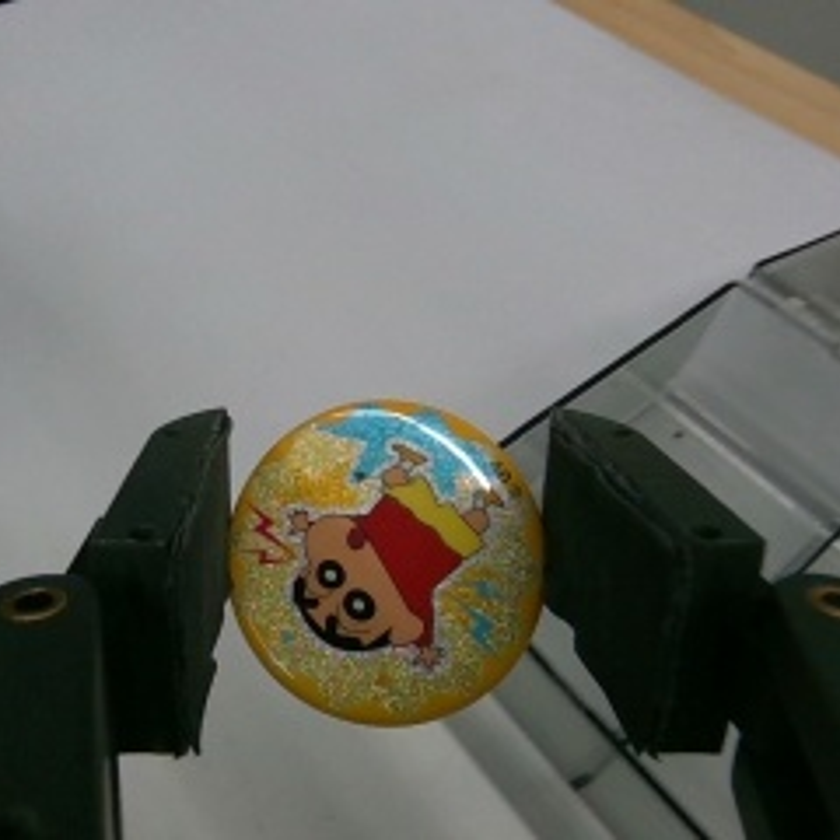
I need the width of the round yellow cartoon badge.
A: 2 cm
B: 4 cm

B

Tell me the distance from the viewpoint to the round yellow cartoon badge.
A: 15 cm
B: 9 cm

B

